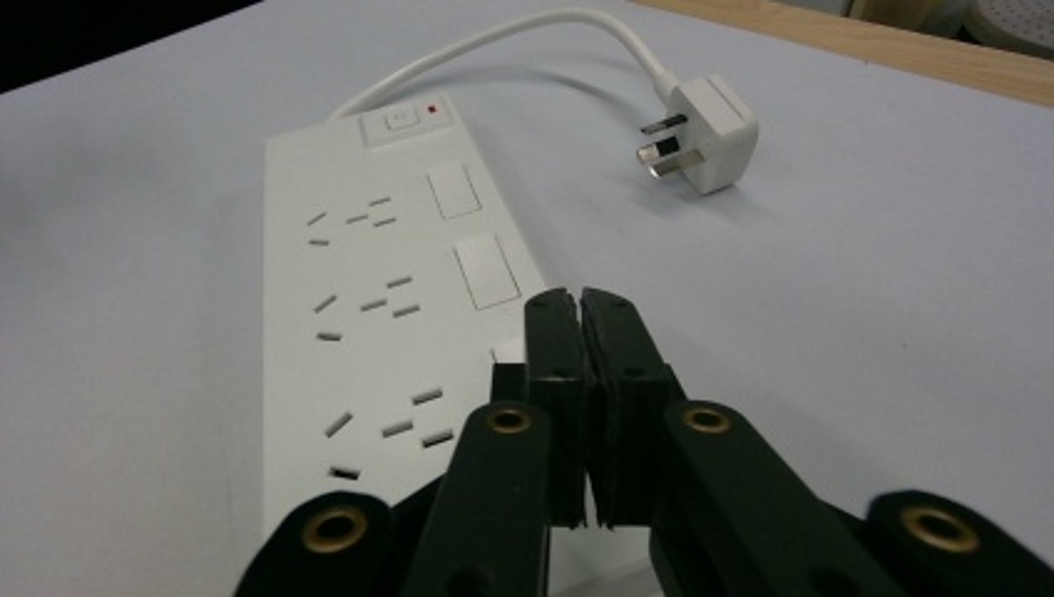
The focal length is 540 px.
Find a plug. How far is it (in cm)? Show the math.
Pixel: (712, 123)
Edges: (670, 114), (744, 168)
Span in the image = sqrt((744 - 670)^2 + (168 - 114)^2) = 92 px
Physical span ≈ 3.5 cm
Depth = focal length * physical span / span in the image = 540 * 3.5 / 92 = 20.5 cm
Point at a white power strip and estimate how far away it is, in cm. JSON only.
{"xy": [401, 272], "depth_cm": 17.0}
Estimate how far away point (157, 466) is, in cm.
16.0
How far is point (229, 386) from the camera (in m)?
0.18
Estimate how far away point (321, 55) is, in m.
0.35
